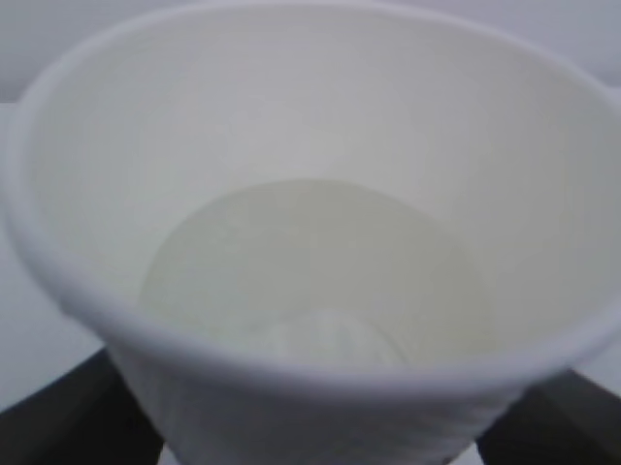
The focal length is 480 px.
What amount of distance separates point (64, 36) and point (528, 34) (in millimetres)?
300

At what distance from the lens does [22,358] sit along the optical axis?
15.5 centimetres

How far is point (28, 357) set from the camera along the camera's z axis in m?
0.16

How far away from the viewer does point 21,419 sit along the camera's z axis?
68 millimetres

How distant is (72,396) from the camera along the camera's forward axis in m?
0.07

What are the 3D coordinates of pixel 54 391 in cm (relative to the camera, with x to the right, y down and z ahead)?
(-4.0, 2.7, 7.5)

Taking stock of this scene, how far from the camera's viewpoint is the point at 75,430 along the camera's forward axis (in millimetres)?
67

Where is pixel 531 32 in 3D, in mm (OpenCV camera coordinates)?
(152, -127, 332)

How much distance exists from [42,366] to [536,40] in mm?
349

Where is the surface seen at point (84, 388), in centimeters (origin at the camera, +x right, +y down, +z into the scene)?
(-3.6, 2.7, 7.6)

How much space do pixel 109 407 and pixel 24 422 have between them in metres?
0.01

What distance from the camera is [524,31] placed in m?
0.33

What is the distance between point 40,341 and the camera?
6.32 inches

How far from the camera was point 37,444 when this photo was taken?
63 mm

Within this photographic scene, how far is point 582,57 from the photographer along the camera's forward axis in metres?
0.35
